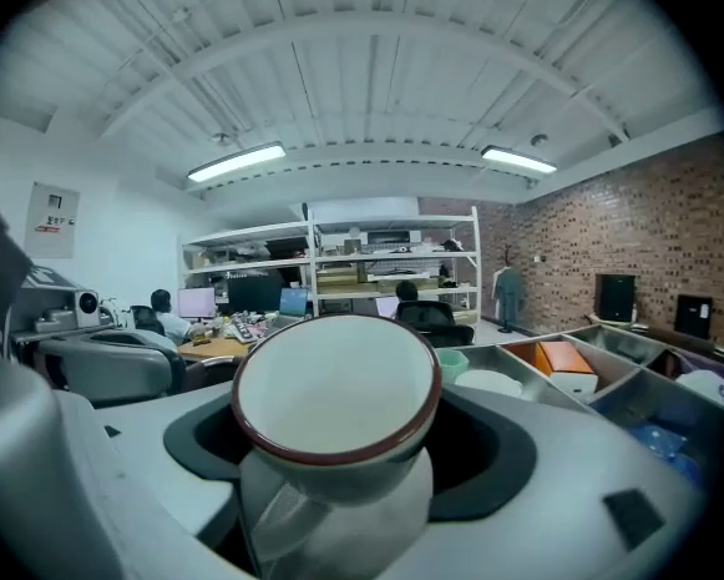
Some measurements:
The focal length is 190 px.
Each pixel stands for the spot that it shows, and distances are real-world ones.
1. How far do you reckon point column 183, row 228 is from point column 481, row 142? Use a full sentence.
Going straight from point column 183, row 228 to point column 481, row 142 covers 14.4 ft.
2. Depth to point column 218, row 326, please. Use a full sentence.
Point column 218, row 326 lies at roughly 4.8 ft from the camera.
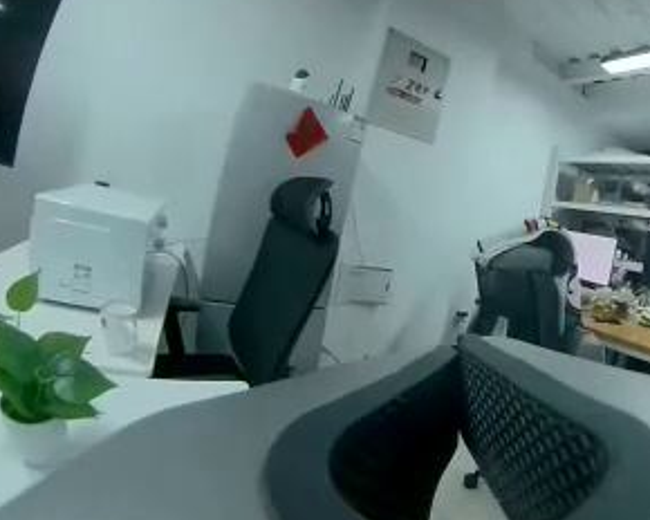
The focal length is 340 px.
3. How far do you reckon point column 238, row 386 is from point column 465, row 79? Use a full sentence.
Going straight from point column 238, row 386 to point column 465, row 79 covers 6.8 ft.
4. Depth to point column 409, row 288, please. Use a full sentence.
Point column 409, row 288 lies at roughly 6.8 ft from the camera.
